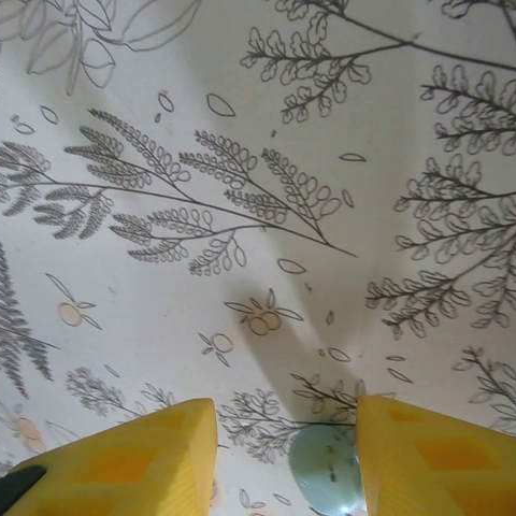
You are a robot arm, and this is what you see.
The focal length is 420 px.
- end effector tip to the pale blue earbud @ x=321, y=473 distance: 0.020 metres
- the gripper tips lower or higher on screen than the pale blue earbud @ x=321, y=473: higher
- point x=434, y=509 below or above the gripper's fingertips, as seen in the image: below
